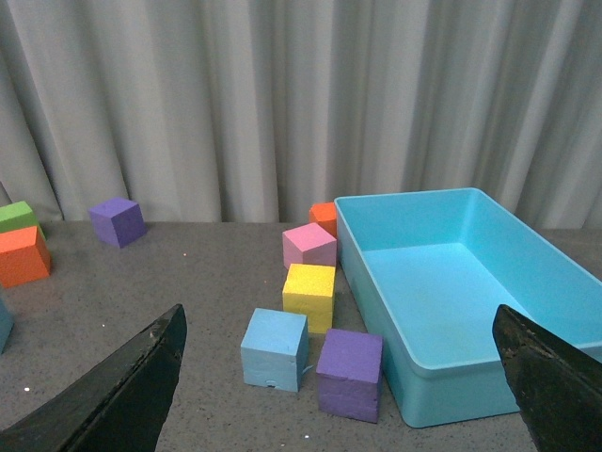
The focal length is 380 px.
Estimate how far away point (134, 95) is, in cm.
61.8
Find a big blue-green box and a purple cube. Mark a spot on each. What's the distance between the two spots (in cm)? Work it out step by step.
Big blue-green box: at (434, 259), depth ≈ 60.4 cm
Purple cube: at (350, 376), depth ≈ 34.3 cm
Gap across the image ≈ 19.0 cm
Depth gap = 60.4 − 34.3 = 26.1 cm
Straight-line distance = √(gap across the image² + depth gap²) = √(19.0² + 26.1²) = 32.3 cm
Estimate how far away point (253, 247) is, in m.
0.647
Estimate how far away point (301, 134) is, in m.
0.675
